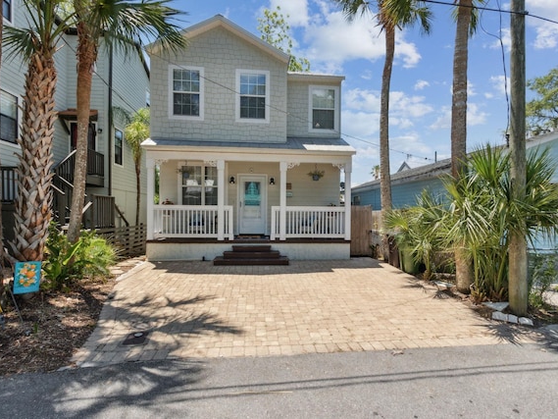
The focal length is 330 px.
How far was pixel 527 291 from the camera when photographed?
5348 millimetres

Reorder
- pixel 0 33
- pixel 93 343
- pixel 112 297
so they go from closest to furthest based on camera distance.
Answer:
pixel 93 343 → pixel 0 33 → pixel 112 297

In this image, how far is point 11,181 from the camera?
9.87 metres

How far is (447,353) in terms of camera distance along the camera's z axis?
3975 millimetres

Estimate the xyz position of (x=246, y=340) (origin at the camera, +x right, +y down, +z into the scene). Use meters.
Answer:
(-0.42, 1.71, 4.30)

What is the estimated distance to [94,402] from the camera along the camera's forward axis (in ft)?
9.75

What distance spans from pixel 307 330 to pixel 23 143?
222 inches

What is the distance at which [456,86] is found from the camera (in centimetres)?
691

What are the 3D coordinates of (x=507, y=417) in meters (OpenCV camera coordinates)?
(1.96, 1.78, 2.79)

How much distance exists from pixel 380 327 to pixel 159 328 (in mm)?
3183

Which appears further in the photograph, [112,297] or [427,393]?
[112,297]

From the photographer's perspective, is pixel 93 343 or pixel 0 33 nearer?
pixel 93 343

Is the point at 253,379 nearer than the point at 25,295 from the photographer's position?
Yes

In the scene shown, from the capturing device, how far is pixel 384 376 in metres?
3.44

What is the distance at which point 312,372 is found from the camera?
3.50 meters

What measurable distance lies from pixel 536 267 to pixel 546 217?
1009 millimetres

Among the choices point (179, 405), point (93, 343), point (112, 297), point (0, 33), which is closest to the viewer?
point (179, 405)

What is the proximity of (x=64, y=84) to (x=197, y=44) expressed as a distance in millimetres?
6444

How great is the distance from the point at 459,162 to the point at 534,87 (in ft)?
82.8

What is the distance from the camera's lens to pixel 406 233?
833 centimetres

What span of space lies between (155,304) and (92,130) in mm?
10964

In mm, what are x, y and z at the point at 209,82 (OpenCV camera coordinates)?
(-2371, -4309, 11251)

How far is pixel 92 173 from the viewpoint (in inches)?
509
